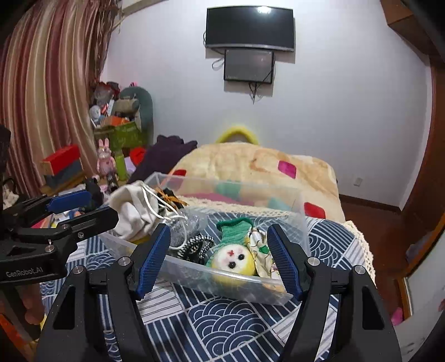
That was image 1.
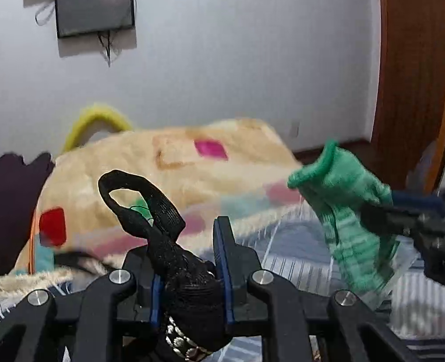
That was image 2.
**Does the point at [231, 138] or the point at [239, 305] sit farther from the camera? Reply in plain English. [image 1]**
Looks like the point at [231, 138].

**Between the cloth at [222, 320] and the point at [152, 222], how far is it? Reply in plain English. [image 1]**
That's roughly 0.144 m.

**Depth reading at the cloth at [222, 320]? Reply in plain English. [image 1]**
Its depth is about 0.152 m.

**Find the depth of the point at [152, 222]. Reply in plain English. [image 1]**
Somewhere near 0.193 m.

